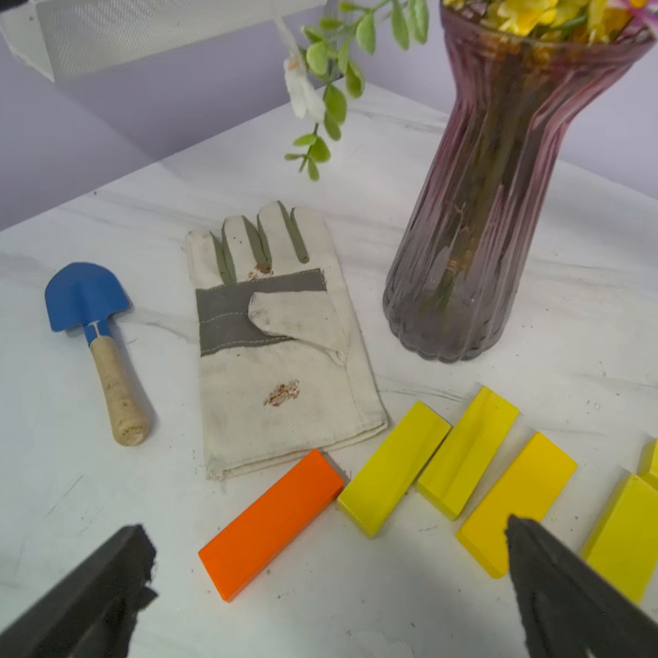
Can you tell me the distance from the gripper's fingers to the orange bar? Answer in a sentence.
The separation between the fingertips and the orange bar measures 0.154 m.
